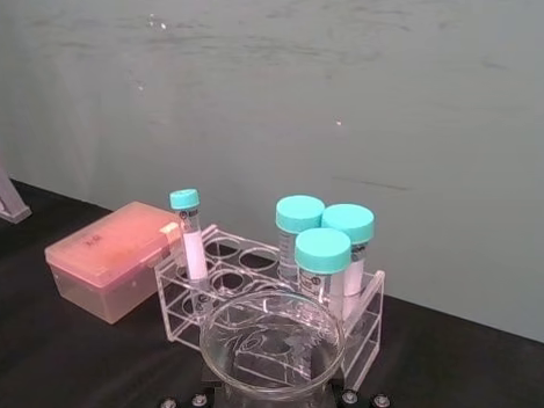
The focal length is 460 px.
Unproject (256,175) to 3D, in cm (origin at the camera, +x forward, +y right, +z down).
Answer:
(80.3, -2.7, -5.0)

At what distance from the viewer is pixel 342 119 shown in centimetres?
67.6

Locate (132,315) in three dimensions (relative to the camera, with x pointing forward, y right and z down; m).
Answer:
(0.406, -0.126, 0.102)

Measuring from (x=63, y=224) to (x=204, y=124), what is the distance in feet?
1.103

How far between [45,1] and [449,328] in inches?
36.93

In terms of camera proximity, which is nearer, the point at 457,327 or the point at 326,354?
the point at 326,354

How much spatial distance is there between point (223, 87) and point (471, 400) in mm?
586

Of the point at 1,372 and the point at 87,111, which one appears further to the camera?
the point at 87,111

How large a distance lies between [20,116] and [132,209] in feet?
2.783

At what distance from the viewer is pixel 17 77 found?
105.2 cm

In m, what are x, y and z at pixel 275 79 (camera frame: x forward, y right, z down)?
(0.701, 0.005, -0.191)

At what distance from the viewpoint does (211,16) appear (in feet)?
2.327

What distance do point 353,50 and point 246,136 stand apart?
0.236 metres

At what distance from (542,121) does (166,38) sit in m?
0.574

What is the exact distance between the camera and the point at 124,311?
1.329ft

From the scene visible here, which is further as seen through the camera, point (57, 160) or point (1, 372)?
point (57, 160)

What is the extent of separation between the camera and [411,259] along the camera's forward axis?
72.1 cm

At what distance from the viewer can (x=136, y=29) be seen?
2.617 ft

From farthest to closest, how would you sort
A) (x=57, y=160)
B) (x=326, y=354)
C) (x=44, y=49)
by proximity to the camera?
(x=57, y=160) → (x=44, y=49) → (x=326, y=354)

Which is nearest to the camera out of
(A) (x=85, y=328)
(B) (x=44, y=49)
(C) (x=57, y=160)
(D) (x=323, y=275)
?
(D) (x=323, y=275)

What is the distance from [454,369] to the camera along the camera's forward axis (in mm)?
346

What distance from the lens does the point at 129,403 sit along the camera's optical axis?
32.6 centimetres

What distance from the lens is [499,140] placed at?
58.5 centimetres
